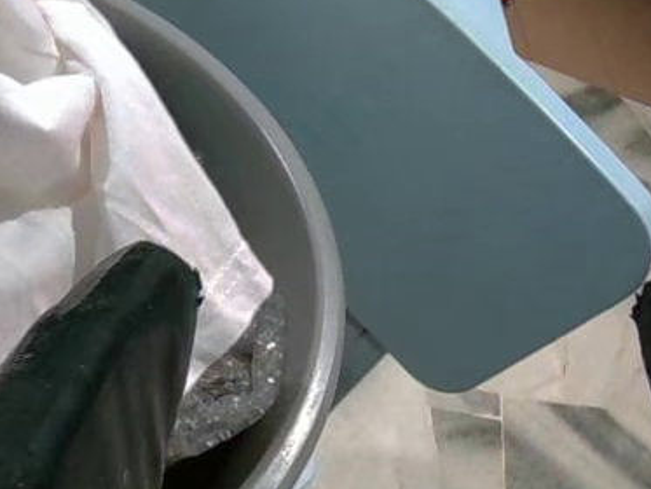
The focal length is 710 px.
Is the point at (x=360, y=184) out past 8.7 inches from the camera? (Y/N) -> Y
What's the distance to the point at (x=452, y=126) from the camera position? I need it in inches. -> 15
Estimate the camera's range to the point at (x=590, y=313). I need it in inches. -> 15
distance camera the point at (x=531, y=479)
I need it in inches. -> 41
Find out if the point at (x=466, y=35) is farther than 35 inches from the camera
(Y/N) -> N
What is the distance between the camera and the point at (x=267, y=477)? I need it in inches. -> 9
Depth reading at the point at (x=39, y=381)? I need it in inches. -> 3
